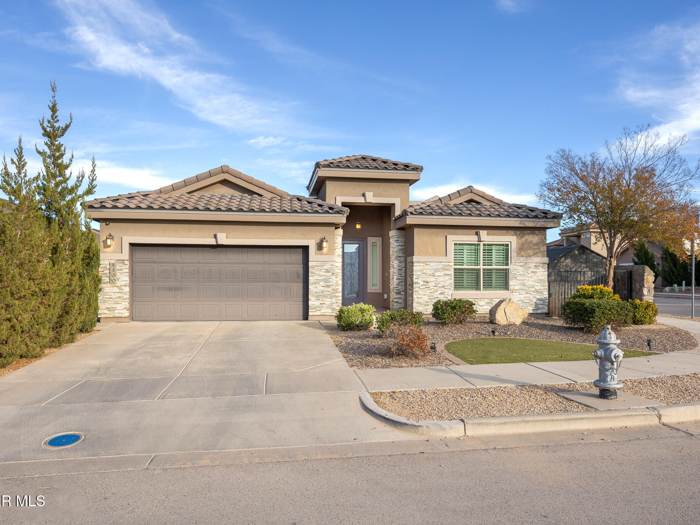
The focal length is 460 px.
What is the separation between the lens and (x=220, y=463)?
4433 mm

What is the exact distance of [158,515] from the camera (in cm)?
348

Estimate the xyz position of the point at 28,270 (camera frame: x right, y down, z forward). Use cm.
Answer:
(-615, 15, 875)

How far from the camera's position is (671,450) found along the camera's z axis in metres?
4.72

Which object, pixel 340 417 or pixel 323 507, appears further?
pixel 340 417

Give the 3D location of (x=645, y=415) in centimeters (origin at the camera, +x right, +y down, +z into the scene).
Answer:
(363, 188, 558)

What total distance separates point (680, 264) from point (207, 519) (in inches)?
1697

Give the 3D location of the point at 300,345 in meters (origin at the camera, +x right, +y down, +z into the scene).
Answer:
(-1.09, 1.82, 10.03)

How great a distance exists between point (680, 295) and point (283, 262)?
30.8m

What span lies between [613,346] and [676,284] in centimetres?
3769

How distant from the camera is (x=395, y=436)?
509cm

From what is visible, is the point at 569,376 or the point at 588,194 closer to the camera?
the point at 569,376

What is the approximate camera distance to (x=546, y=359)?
28.8ft

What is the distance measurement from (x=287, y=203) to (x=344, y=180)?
9.32 ft

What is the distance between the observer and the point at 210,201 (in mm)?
13890

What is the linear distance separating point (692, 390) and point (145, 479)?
23.9ft

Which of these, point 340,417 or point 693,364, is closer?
point 340,417

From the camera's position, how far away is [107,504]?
367 centimetres

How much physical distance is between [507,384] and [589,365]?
2.32 m

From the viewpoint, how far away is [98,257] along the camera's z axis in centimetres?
1178

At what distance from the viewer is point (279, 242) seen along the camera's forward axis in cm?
1386

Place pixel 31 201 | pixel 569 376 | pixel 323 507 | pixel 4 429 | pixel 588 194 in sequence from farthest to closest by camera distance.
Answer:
pixel 588 194 → pixel 31 201 → pixel 569 376 → pixel 4 429 → pixel 323 507

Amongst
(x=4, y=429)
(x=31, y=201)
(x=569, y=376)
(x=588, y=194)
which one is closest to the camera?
(x=4, y=429)
